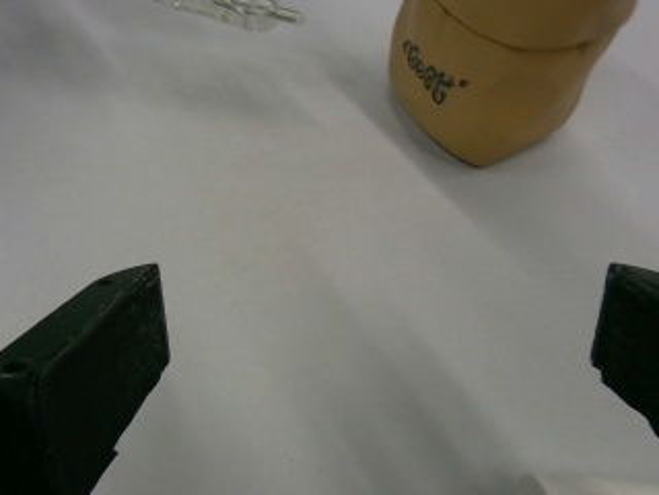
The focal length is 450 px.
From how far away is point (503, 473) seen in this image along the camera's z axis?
0.132 meters

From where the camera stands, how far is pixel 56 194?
18.6 cm

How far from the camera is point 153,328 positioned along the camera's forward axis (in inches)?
3.40

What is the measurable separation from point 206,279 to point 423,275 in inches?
3.15

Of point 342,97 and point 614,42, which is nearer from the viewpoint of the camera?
point 342,97

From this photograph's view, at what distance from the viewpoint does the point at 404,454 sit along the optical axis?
0.442 ft

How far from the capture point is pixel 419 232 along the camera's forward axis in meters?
0.177

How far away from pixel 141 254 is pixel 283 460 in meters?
0.092

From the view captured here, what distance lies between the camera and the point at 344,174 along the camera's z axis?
0.192m

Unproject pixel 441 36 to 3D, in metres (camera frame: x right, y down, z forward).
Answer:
(0.040, -0.076, 0.160)

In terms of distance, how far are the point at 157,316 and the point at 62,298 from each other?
96mm

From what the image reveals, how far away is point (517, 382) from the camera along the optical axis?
0.479 feet

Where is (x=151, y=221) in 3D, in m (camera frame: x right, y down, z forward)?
(-0.071, -0.010, 0.179)

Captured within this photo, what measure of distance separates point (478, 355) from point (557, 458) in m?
0.037

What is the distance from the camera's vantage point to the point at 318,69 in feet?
0.749

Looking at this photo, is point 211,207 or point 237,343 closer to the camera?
point 237,343

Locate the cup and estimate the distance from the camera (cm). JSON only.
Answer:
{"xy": [501, 71], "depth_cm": 15.2}

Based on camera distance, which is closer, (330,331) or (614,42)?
(330,331)
